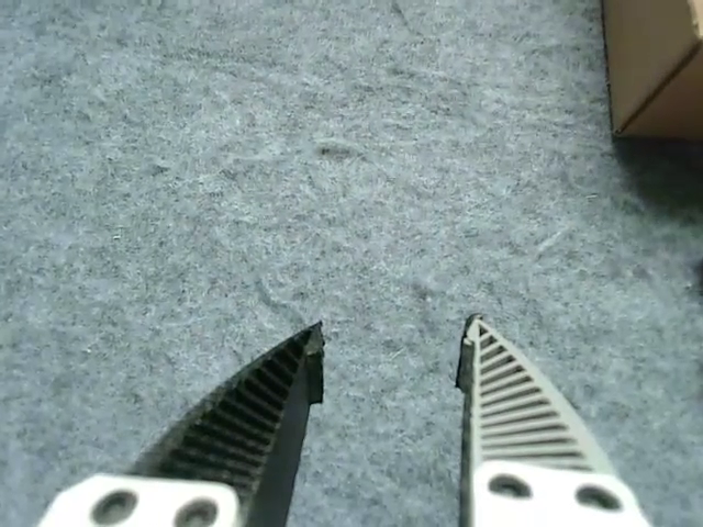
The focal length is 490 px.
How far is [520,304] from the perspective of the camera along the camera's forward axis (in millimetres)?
167

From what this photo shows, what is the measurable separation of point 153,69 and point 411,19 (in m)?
0.107

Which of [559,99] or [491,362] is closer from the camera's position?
[491,362]

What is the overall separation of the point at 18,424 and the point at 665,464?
20.8 centimetres

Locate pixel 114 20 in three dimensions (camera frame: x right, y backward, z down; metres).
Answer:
(-0.100, -0.211, -0.103)

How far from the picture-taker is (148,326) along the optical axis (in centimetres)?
17.3

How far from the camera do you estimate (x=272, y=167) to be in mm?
187

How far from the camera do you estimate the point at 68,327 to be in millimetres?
175

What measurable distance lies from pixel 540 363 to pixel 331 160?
102 millimetres

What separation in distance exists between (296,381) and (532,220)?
0.107 metres

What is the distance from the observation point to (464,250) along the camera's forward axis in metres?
0.173

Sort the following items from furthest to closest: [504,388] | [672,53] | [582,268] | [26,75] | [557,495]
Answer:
[26,75] > [582,268] > [672,53] > [504,388] > [557,495]

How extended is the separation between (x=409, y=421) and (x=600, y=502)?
8.8 centimetres

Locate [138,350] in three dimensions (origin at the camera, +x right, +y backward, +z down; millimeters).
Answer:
(-73, -171, 30)

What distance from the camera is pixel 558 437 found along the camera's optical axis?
0.086 m

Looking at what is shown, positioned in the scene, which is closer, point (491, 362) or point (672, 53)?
point (491, 362)

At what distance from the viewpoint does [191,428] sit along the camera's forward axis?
94 millimetres

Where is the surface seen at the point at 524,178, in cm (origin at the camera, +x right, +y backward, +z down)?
(6.2, -17.9, -3.1)

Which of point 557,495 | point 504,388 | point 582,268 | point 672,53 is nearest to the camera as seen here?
point 557,495

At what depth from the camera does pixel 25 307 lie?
0.178 metres

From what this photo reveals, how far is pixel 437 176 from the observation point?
7.15 inches

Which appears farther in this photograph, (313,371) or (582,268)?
(582,268)

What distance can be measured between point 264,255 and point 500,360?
9.7 centimetres
